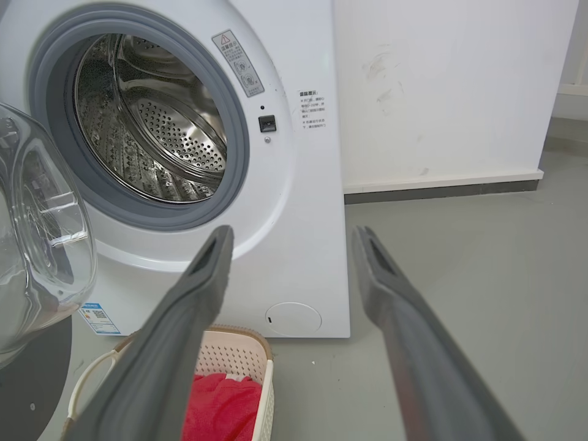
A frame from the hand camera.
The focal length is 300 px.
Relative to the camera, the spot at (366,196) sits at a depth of 43.3 inches.
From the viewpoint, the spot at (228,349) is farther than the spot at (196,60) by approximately 7.5 inches.
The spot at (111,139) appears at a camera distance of 28.1 inches.
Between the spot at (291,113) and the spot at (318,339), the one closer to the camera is the spot at (291,113).
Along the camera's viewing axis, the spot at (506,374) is 22.2 inches out.
